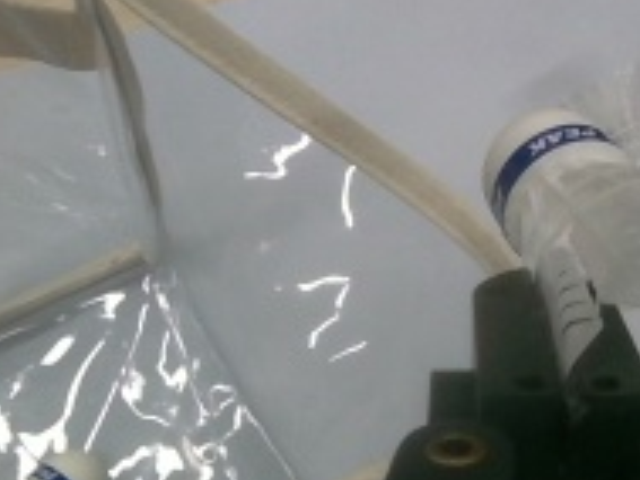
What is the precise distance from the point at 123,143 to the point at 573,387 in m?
0.227

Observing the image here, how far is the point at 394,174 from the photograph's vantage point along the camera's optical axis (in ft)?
0.685

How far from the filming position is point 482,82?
0.451 meters

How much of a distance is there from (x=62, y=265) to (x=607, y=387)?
0.324 m

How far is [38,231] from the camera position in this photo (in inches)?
14.59

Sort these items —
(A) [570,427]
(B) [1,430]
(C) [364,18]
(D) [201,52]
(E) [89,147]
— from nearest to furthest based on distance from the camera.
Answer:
(A) [570,427], (D) [201,52], (B) [1,430], (E) [89,147], (C) [364,18]

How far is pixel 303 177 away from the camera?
0.403m

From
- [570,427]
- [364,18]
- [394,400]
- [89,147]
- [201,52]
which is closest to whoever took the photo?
[570,427]

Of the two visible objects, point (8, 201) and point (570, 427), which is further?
point (8, 201)

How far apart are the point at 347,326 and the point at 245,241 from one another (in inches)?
2.60

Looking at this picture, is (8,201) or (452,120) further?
(452,120)

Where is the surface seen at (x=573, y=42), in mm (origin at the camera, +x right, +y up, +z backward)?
(170, 134, -479)

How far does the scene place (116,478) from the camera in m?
0.327

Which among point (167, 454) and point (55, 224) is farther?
point (55, 224)

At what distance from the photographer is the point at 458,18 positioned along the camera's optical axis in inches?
18.55

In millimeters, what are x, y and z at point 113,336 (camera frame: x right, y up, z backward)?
(-91, -44, -353)

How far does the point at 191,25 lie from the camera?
186mm

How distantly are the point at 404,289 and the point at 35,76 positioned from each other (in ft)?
0.700

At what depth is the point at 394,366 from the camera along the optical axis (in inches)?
14.28

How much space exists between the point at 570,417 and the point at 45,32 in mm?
191

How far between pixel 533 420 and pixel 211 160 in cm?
33.7

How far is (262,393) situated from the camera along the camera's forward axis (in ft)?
1.147

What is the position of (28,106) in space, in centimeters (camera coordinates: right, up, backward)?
(-13.9, 6.5, -39.9)
